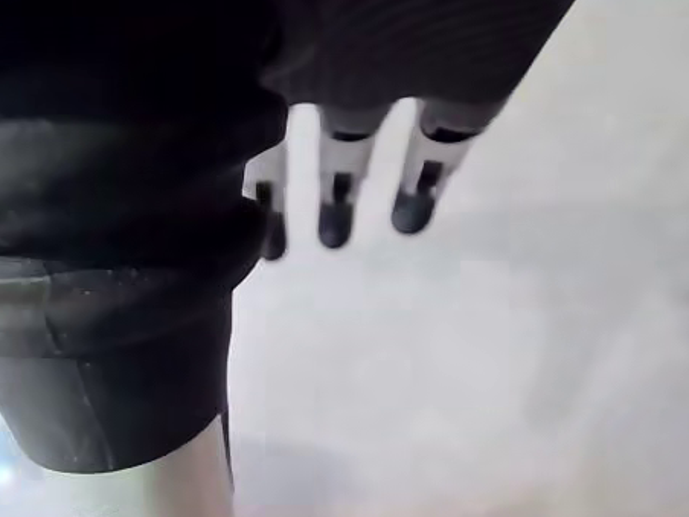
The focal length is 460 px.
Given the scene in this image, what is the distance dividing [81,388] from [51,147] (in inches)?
1.36

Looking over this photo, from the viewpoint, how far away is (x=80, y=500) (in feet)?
0.233

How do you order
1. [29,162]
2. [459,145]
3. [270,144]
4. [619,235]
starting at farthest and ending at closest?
[619,235]
[459,145]
[270,144]
[29,162]

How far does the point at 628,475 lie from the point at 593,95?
24.7 cm

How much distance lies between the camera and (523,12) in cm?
8.3

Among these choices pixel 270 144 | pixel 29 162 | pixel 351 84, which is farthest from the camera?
pixel 351 84

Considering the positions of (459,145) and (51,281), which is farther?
(459,145)

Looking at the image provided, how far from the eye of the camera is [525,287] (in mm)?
300

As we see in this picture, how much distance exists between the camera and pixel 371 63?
0.292 ft

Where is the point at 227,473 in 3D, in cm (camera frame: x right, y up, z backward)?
(-2.6, -4.7, -9.6)

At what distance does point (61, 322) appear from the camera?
0.053 meters

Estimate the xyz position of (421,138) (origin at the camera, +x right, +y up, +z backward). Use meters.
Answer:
(0.021, 0.033, -0.133)

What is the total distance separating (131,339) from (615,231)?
0.330 meters

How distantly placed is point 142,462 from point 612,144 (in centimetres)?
34.1

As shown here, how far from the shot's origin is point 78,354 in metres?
0.057

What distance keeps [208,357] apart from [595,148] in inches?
12.50

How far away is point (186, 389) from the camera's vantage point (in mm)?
73

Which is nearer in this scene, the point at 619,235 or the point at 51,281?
the point at 51,281

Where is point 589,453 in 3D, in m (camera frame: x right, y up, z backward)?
(0.157, -0.126, -0.301)

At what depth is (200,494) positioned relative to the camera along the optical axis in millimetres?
85

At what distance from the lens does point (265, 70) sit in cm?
6.4

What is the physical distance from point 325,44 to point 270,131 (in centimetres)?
2.4

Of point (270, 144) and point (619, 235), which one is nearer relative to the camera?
point (270, 144)
